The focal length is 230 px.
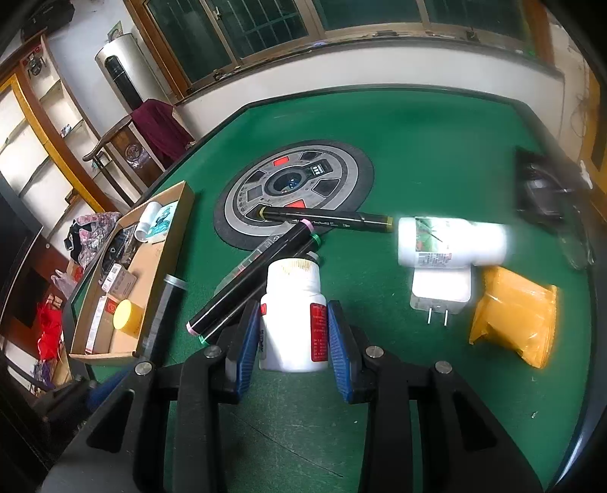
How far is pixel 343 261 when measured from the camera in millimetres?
202

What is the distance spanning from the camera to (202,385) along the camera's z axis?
0.059 meters

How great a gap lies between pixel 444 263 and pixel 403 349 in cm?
6.5

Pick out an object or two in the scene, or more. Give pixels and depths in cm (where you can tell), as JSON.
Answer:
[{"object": "white pill bottle", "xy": [292, 303], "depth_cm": 10.6}, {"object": "round grey dial", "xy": [292, 182], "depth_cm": 30.2}, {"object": "white charger plug", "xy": [442, 292], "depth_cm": 13.1}, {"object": "yellow packet", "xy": [512, 311]}]

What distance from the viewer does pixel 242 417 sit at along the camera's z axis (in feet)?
0.469

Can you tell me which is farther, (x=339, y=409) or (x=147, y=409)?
(x=339, y=409)

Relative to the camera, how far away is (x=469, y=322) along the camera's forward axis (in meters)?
0.129

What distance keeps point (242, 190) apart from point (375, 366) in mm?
311

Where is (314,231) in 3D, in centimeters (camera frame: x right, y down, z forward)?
(2.1, -1.7, 21.4)

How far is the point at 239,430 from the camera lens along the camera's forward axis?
5.37 inches

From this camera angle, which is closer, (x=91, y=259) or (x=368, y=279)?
(x=368, y=279)

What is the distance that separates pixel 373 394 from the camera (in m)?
0.062

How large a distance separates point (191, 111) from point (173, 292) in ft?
6.555

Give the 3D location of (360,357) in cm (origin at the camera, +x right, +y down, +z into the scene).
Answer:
(2.5, 3.9, 7.6)

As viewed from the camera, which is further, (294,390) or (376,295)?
(376,295)

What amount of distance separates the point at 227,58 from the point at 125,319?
1.771 metres

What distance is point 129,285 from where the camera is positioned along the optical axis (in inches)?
10.94

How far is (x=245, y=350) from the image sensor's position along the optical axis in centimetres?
8.1
